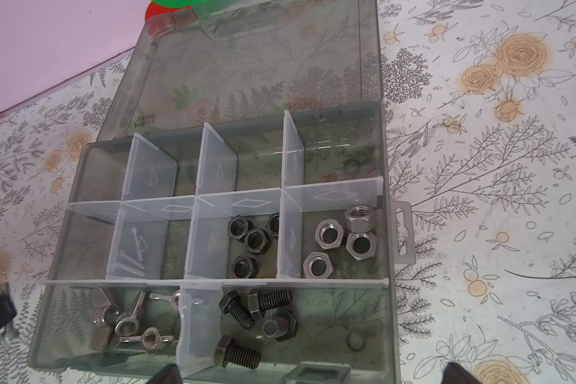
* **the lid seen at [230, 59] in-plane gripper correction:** left: 0.103 m, then up: 0.116 m
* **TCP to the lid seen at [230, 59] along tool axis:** 0.314 m
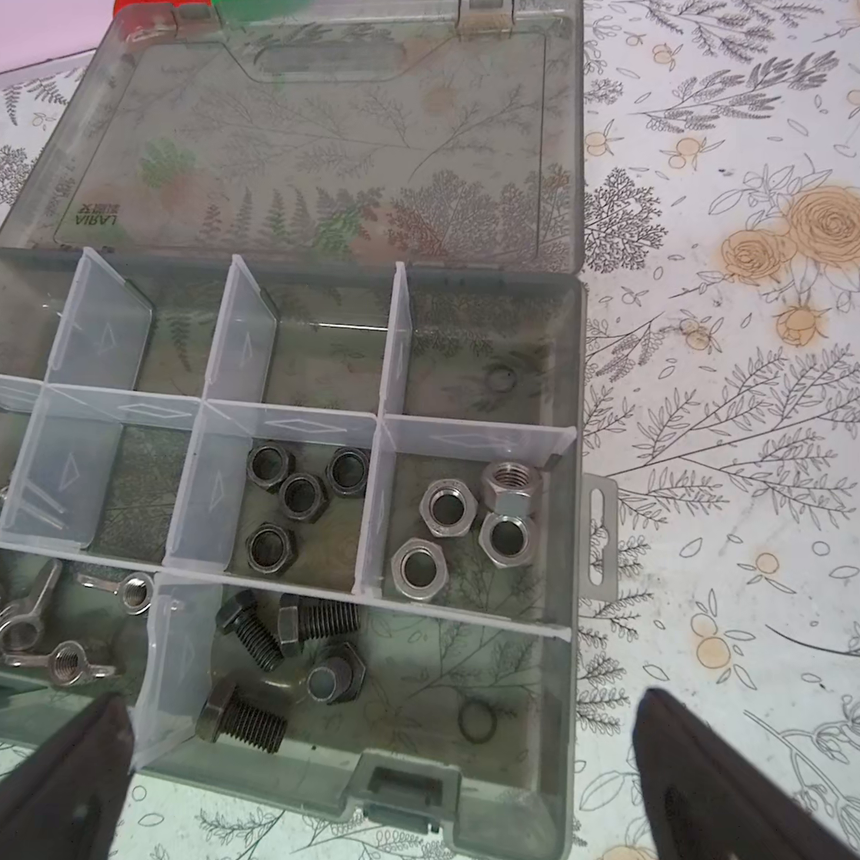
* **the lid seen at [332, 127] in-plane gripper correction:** left: 0.034 m, then up: 0.102 m
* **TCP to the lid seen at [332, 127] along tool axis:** 0.296 m
